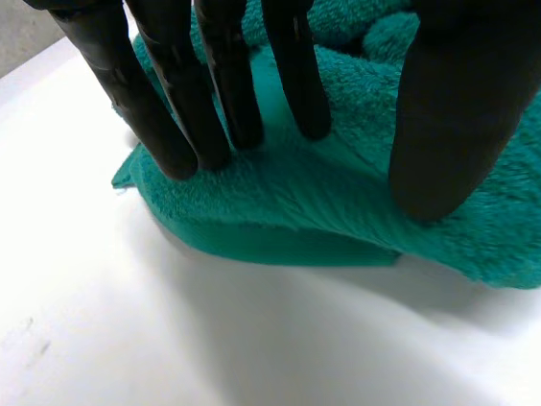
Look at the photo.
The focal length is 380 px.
The spot at pixel column 50, row 40 is how far from the camera in metres? No need to be exact. Answer in a sentence.
Answer: The spot at pixel column 50, row 40 sits about 0.65 m away.
The spot at pixel column 54, row 55 is how far from the camera in metres? No need to be exact. Answer in a sentence.
Answer: The spot at pixel column 54, row 55 sits about 0.59 m away.
The spot at pixel column 33, row 72 is how far from the camera in metres? No need to be exact. Answer in a sentence.
Answer: The spot at pixel column 33, row 72 sits about 0.57 m away.
